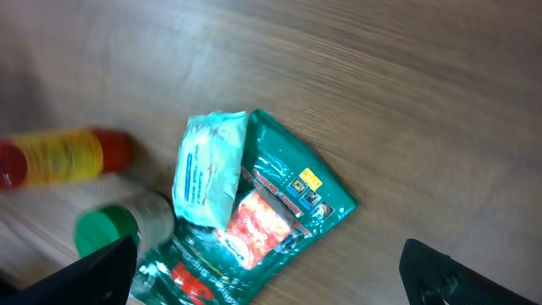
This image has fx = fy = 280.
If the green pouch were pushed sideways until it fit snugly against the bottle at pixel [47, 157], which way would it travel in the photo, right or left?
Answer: left
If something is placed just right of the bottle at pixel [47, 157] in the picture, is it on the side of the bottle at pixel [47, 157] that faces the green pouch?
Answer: yes
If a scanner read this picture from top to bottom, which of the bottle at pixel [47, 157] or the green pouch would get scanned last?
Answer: the green pouch
